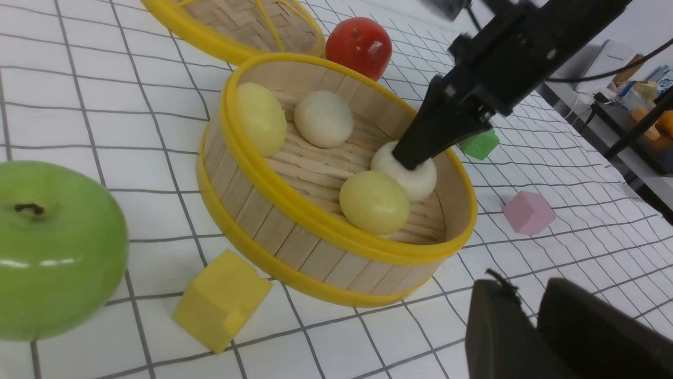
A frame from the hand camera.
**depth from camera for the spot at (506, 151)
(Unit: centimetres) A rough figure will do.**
67 centimetres.

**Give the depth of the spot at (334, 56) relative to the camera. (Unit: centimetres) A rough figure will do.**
52 centimetres.

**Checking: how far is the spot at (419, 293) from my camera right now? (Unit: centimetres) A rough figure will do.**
39 centimetres.

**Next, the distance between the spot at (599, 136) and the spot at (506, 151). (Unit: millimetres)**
581 millimetres.

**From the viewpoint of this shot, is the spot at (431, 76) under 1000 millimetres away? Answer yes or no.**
Yes.

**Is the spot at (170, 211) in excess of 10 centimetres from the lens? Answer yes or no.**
Yes.

